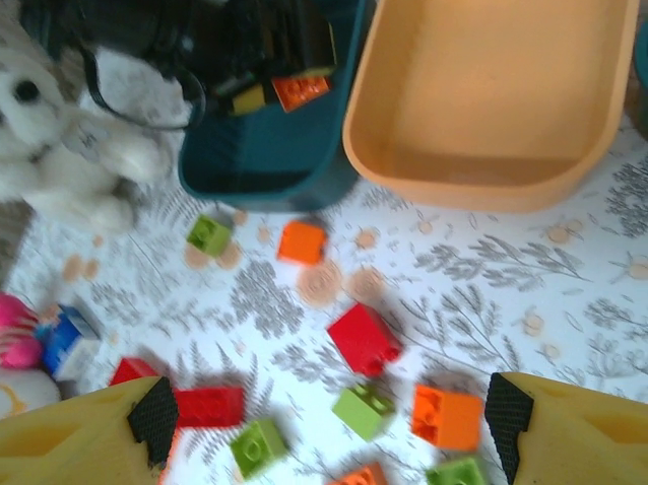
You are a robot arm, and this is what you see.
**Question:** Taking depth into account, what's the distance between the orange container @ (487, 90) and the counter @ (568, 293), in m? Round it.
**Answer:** 0.17 m.

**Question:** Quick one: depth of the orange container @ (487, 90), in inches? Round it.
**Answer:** 12 in.

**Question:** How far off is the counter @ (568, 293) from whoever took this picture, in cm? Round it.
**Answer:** 25 cm.

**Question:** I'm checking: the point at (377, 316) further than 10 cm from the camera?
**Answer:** Yes.

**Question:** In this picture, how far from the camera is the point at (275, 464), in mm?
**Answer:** 303 mm.

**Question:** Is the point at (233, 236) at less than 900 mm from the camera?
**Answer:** Yes.

